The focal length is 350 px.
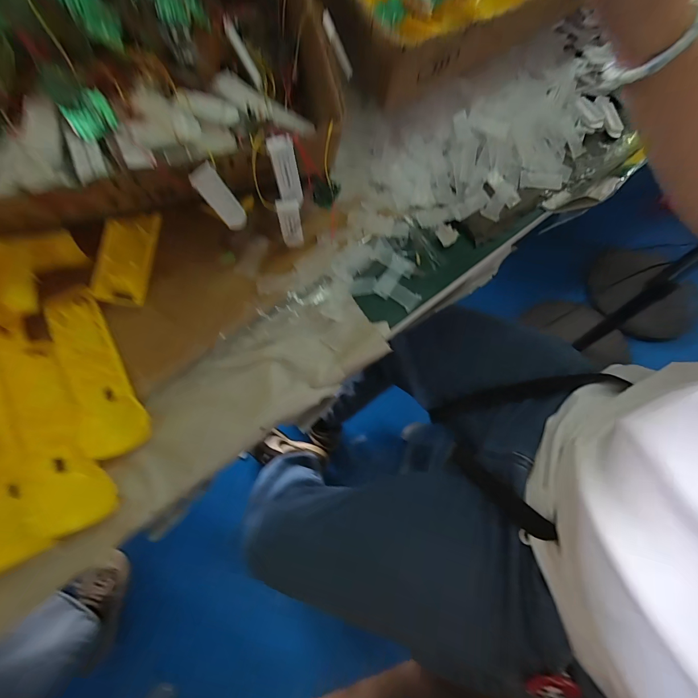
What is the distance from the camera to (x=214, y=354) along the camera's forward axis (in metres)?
0.33

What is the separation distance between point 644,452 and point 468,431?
233 mm

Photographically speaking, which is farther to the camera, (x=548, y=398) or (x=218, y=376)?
(x=548, y=398)

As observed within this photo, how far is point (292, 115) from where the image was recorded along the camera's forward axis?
33.1 cm

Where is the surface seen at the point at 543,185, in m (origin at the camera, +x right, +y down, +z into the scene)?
(0.231, -0.194, 0.410)

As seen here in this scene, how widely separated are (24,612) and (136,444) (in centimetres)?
14.4

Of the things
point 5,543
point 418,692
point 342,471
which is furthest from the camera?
point 342,471

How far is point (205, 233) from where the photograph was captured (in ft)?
1.18

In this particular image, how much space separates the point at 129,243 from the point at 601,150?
0.56 metres

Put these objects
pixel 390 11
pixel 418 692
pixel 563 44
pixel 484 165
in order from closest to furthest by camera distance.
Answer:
pixel 390 11
pixel 484 165
pixel 563 44
pixel 418 692

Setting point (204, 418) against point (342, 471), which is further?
point (342, 471)

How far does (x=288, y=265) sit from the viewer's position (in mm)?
351

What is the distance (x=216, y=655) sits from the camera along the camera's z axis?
0.94 m

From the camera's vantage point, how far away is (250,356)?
0.33 meters

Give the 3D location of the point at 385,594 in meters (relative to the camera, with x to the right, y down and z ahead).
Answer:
(0.042, 0.287, 0.405)

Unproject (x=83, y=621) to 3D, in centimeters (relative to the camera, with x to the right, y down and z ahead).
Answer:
(-56.5, 58.1, 73.5)

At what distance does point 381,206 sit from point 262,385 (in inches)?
9.00

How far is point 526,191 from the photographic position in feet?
1.34

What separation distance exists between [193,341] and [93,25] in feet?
0.91

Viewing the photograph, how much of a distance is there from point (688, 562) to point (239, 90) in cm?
49.7

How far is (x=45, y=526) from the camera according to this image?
267mm

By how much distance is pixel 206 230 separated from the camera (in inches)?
14.10

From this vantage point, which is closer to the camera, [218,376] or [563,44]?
[218,376]
